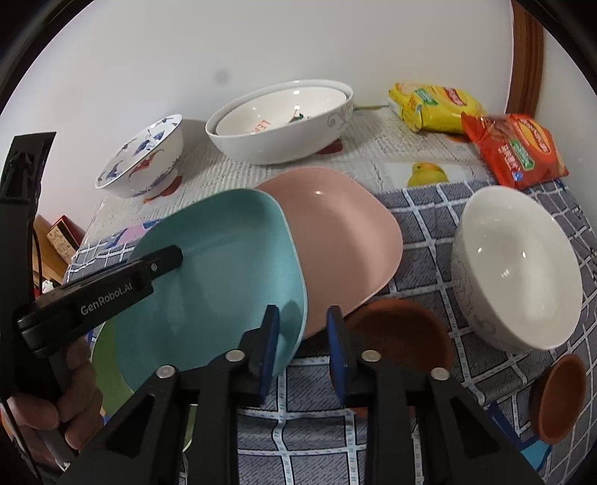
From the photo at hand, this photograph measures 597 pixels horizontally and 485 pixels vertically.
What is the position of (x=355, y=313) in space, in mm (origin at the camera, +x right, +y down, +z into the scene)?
(30, 35, 130)

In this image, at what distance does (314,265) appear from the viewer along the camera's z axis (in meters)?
0.180

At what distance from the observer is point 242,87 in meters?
0.306

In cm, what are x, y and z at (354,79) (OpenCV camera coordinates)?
(8.9, -30.3, 30.5)

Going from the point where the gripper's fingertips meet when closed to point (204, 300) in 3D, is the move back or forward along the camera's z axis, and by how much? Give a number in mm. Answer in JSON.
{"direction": "forward", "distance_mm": 23}

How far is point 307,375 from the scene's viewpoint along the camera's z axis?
139 millimetres

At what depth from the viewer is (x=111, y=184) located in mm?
218

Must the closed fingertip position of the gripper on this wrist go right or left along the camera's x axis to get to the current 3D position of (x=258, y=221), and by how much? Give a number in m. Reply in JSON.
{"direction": "left", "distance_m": 0.032}

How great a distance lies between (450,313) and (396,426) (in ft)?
0.430

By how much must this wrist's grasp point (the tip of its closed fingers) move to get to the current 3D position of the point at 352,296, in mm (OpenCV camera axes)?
(31, -9, 18)

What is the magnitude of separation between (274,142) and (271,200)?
0.102m

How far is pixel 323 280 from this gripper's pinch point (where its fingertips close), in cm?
4.7

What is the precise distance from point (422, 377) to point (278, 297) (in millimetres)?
89

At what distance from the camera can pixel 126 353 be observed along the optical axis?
0.116 meters

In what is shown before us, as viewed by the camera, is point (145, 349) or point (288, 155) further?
point (288, 155)

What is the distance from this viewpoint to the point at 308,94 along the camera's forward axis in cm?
29.7

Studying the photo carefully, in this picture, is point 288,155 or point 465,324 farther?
point 288,155

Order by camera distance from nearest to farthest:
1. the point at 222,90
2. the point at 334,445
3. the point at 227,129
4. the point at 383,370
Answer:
the point at 383,370 → the point at 334,445 → the point at 227,129 → the point at 222,90

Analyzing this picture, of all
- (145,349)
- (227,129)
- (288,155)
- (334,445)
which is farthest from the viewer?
(227,129)

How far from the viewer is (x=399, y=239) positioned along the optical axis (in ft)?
0.486

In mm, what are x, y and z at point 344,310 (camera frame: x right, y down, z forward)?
(25, 34, 136)

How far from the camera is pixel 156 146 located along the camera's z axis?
0.229m

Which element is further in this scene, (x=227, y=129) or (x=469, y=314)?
(x=227, y=129)

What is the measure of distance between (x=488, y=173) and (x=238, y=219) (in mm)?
287

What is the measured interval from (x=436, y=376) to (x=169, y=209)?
0.330m

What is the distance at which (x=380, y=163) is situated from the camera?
9.23 inches

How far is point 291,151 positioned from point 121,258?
24.5 cm
